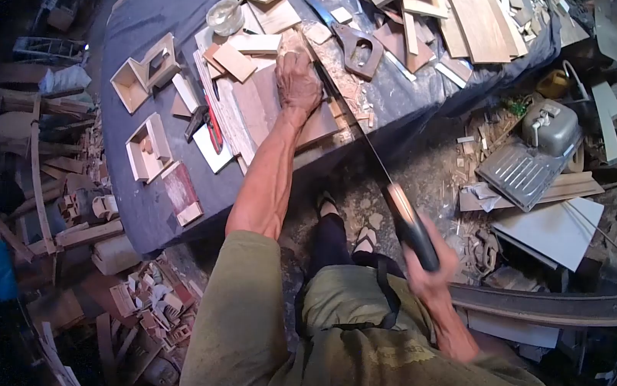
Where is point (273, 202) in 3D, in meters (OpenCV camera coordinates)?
(-0.046, 0.013, 0.301)

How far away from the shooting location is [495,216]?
108.2cm

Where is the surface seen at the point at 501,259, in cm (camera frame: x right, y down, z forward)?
(119.3, 45.3, 107.1)

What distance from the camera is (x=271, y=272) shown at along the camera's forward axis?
0.23 metres

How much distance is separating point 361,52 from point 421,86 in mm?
155

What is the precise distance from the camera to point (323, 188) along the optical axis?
1259 mm

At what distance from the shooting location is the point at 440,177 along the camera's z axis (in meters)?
1.18

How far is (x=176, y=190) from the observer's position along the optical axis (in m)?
0.51

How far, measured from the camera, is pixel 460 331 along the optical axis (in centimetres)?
27.5

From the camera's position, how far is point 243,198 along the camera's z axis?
0.916ft

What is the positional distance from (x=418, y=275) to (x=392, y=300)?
0.681ft

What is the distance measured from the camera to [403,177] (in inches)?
47.92

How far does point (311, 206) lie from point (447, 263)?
1.08 meters

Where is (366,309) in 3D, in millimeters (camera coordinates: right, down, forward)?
(106, 232, 413)

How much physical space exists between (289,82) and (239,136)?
16.0cm

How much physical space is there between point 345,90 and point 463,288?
4.062 feet

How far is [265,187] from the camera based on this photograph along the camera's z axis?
29.7cm

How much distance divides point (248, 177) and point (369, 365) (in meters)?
0.27
